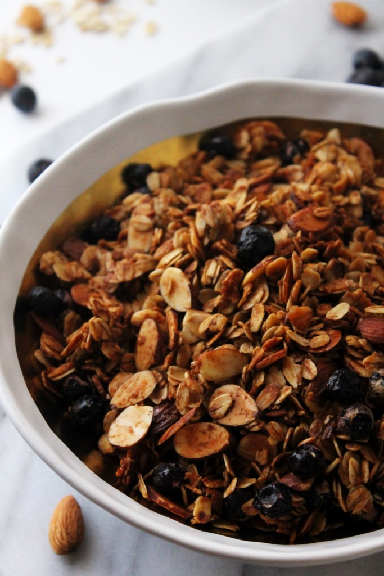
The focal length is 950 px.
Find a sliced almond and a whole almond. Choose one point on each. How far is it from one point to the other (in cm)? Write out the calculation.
Sliced almond: pixel (200, 440), depth ≈ 30.7 cm
Whole almond: pixel (66, 526), depth ≈ 33.0 cm
Difference across the image ≈ 5.7 cm
Depth difference = 33.0 − 30.7 = 2.3 cm
Straight-line distance = √(difference across the image² + depth difference²) = √(5.7² + 2.3²) = 6.1 cm
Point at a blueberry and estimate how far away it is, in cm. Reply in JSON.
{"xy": [254, 244], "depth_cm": 32.6}
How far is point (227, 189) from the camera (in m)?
0.36
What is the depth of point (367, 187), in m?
0.37
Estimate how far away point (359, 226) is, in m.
0.35
